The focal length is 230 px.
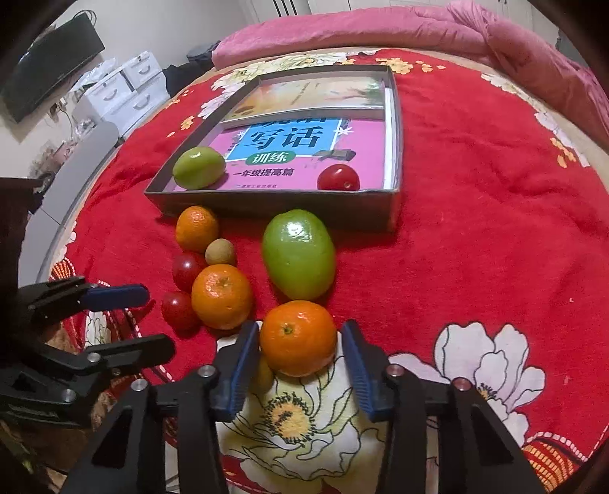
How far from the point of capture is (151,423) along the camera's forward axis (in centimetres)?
5.2

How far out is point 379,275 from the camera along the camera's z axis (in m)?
0.132

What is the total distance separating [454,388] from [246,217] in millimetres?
171

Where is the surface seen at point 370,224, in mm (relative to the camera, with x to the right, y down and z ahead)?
(43, -27, 142)

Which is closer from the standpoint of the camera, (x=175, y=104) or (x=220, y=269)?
(x=220, y=269)

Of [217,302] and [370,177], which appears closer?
[217,302]

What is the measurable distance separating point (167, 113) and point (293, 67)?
30.7 cm

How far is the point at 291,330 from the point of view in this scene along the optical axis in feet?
0.341

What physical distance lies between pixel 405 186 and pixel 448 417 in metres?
0.152

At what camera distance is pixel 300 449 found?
10.0 centimetres

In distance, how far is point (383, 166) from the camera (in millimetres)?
171

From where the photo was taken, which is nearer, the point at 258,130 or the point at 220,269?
the point at 220,269

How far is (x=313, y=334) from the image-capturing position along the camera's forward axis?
0.104 m

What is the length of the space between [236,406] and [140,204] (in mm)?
272

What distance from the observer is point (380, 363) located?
84 mm

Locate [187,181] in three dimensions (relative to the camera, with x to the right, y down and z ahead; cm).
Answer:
(-10.5, -7.7, 18.5)

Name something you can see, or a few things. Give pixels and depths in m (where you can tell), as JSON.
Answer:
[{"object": "dark screen", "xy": [49, 64]}, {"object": "green fruit", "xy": [298, 252], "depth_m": 0.126}]

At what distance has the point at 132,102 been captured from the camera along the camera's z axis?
0.860m
